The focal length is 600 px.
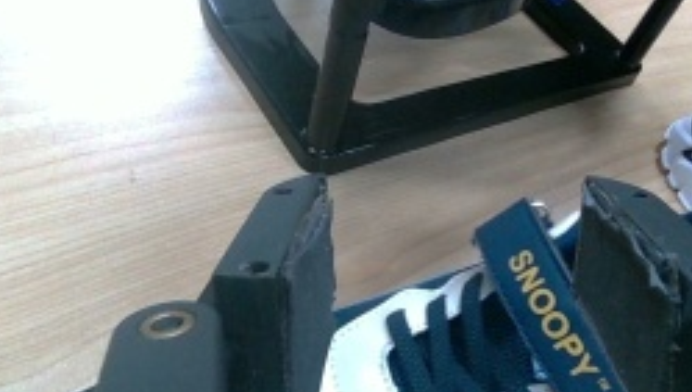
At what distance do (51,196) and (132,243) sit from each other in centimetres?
3.9

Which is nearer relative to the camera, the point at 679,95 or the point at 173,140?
the point at 173,140

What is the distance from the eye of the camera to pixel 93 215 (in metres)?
0.26

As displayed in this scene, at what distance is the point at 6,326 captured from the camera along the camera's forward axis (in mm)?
221

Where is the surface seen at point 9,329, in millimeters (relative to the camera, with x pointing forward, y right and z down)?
(220, -116, 47)

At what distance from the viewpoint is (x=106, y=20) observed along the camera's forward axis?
334 millimetres

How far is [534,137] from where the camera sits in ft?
1.14

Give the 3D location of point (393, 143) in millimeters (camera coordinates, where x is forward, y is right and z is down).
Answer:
(307, 25, -26)

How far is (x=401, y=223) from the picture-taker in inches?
11.23

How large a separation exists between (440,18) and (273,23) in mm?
137

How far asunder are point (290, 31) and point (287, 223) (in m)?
0.27

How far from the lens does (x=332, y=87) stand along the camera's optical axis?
10.35 inches

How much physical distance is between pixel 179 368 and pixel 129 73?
0.27 metres

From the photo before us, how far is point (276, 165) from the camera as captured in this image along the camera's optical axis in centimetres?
29.3

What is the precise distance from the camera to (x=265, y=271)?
0.08 m

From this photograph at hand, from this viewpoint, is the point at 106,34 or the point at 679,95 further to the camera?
the point at 679,95

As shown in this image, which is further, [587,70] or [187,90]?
[587,70]

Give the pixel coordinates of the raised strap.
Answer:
(557,329)
